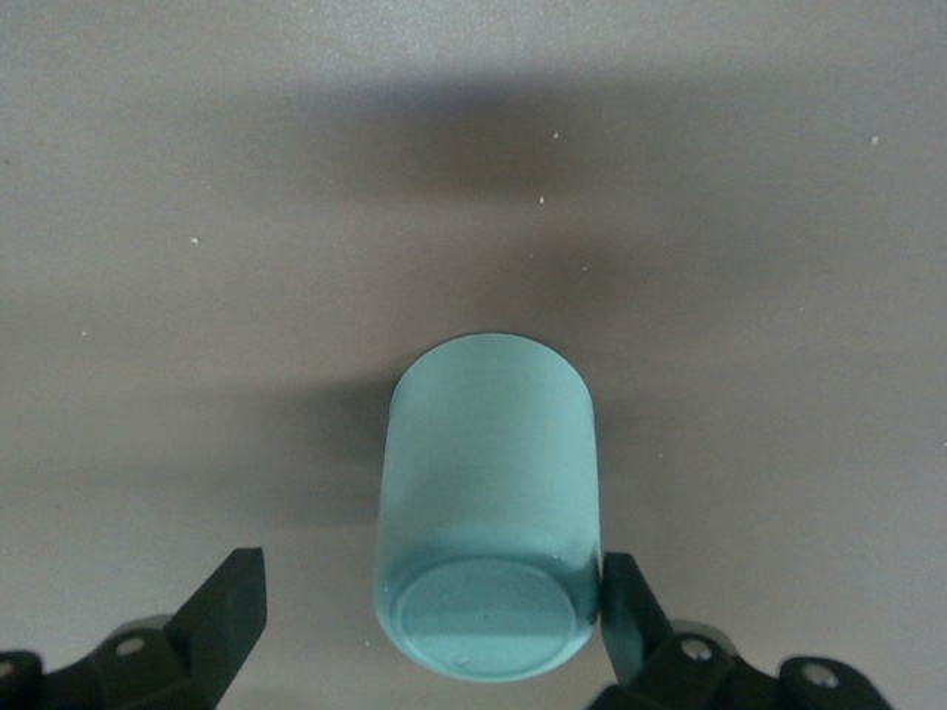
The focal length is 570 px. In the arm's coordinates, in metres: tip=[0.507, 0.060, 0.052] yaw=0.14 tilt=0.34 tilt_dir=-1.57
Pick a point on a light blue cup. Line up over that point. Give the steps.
Light blue cup: pixel (489, 518)
Spot straight below the gripper: (439, 565)
Offset right in the picture ≈ 0.014 m
Offset up in the picture ≈ 0.034 m
Picture right, in the arm's axes = (cos(yaw), sin(yaw)) = (cos(0.14), sin(0.14)) = (0.990, 0.140)
Picture up, in the arm's axes = (-sin(yaw), cos(yaw)) = (-0.140, 0.990)
Move = offset right * picture right + offset up * picture up = 0.014 * (0.990, 0.140) + 0.034 * (-0.140, 0.990) = (0.009, 0.036) m
Target = tip + move = (0.507, 0.060) + (0.009, 0.036) = (0.516, 0.096) m
Distance to move = sqrt(0.009^2 + 0.036^2) = 0.037 m
Already lined up (within 0.02 m)? 0.037 >= 0.02, so no
